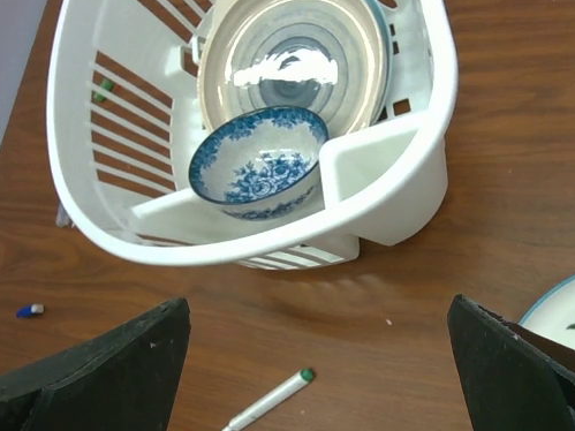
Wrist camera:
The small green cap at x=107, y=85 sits 40.7 centimeters from the gripper's fingertips.
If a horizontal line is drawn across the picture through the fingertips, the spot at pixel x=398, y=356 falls below it.
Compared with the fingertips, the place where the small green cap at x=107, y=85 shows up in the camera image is higher.
